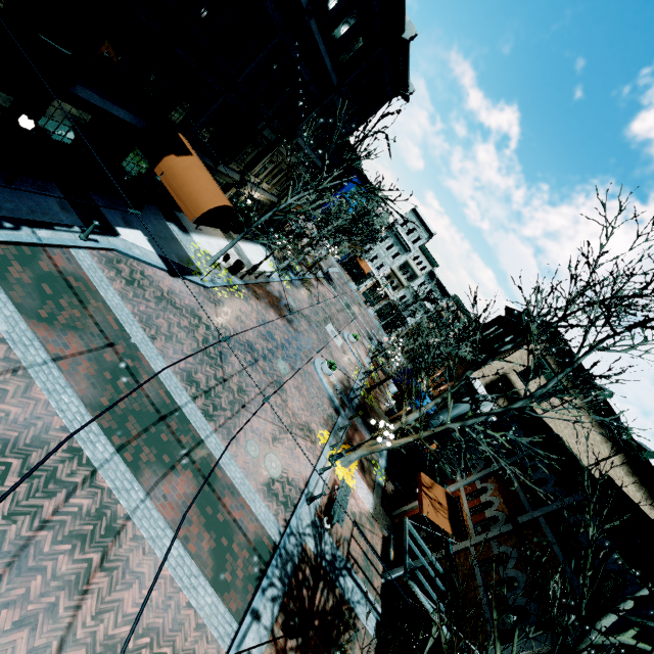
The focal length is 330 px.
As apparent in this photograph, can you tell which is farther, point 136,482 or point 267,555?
point 267,555

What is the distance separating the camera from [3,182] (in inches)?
389

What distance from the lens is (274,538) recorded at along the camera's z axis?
10.7 metres

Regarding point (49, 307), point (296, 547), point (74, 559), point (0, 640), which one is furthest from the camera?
point (296, 547)

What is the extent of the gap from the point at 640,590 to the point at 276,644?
8345 millimetres

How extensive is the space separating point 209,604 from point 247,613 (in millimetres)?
1137

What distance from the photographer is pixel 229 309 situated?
16750 millimetres

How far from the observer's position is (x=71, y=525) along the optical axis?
6.69 meters

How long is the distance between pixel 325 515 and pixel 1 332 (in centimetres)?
1214

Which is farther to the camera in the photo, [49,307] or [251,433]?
[251,433]

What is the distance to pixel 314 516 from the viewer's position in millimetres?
12742

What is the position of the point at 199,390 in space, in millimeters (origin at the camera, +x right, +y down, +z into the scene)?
(-4590, 2304, 11797)

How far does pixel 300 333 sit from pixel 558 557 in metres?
16.8

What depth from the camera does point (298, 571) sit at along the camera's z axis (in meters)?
10.6

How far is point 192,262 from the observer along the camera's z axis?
1616 centimetres

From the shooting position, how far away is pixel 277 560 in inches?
400

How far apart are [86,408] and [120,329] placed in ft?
9.90

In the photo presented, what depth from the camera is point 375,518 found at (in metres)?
16.4

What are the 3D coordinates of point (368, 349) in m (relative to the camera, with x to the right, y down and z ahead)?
(4.55, 2.53, 35.97)

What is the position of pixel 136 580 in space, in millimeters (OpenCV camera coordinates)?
(-4109, 5475, 7051)

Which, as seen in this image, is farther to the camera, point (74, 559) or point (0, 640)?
point (74, 559)

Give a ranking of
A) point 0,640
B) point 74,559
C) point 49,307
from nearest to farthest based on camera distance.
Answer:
point 0,640
point 74,559
point 49,307

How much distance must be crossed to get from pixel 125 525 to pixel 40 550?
5.21 ft
